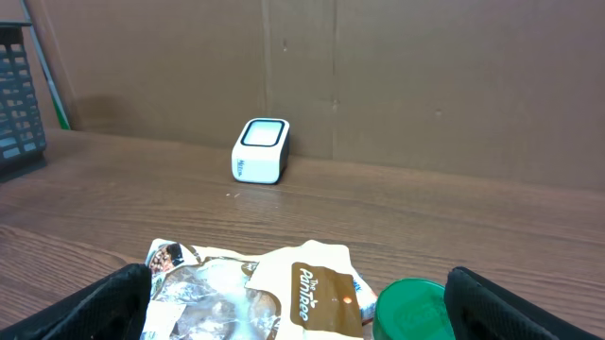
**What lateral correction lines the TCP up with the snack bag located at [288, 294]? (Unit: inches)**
Left: 0.4 inches.

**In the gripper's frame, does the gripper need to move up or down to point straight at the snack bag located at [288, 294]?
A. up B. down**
B. down

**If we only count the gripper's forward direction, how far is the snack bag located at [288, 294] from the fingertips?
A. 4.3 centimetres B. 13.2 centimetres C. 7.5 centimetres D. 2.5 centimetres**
B. 13.2 centimetres

